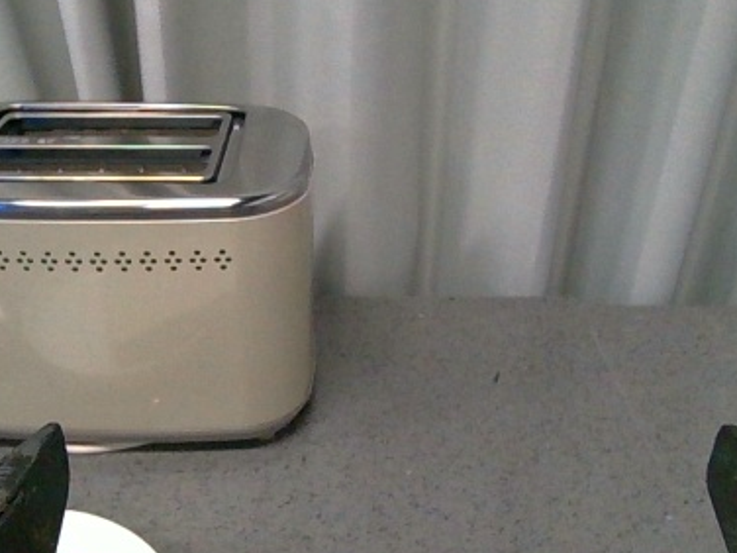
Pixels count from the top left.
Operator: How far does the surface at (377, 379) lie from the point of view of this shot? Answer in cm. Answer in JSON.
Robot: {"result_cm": 57.1}
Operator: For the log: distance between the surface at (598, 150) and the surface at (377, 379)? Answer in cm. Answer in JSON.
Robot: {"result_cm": 26.6}
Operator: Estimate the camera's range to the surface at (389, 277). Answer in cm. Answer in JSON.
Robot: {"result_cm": 68.4}
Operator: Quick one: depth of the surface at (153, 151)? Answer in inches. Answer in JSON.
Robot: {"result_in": 17.9}
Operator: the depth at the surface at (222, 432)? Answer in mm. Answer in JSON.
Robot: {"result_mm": 484}
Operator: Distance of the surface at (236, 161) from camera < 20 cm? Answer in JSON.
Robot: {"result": false}
